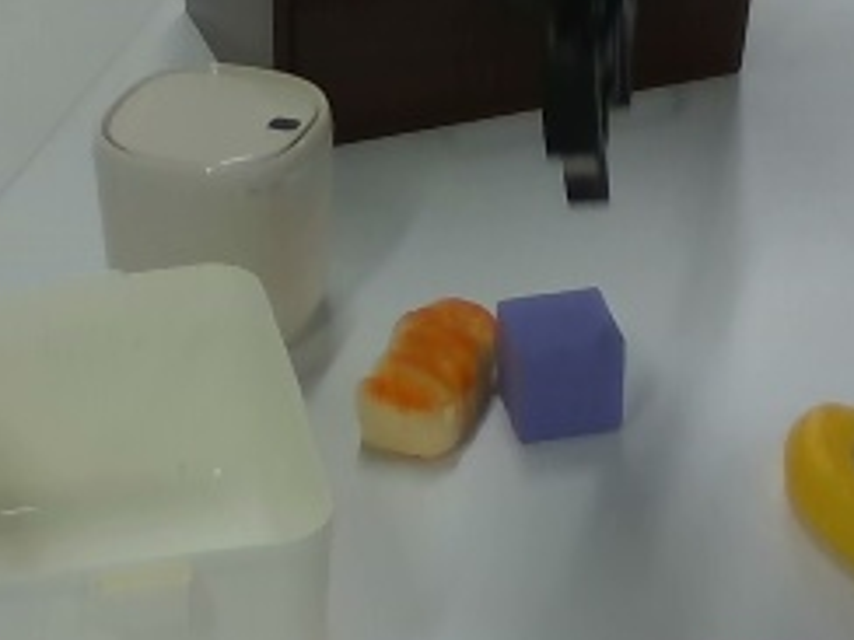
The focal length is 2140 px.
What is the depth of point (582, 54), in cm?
102.6
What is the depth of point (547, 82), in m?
1.039
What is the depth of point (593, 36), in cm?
104.8
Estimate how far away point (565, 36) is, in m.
1.042
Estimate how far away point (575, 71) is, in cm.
103.2
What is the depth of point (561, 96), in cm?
104.0
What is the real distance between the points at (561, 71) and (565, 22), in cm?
3.3
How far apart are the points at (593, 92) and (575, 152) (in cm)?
3.4
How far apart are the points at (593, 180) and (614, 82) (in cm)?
5.1
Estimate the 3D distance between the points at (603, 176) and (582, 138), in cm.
4.4
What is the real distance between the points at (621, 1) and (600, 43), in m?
0.042
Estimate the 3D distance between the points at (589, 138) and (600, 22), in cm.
5.9
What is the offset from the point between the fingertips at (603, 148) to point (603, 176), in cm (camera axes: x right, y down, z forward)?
-1.0, 2.1, -4.8
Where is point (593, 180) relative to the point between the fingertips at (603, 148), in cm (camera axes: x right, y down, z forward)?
-1.7, 2.3, -5.3
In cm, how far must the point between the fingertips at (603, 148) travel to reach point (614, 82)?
7.8
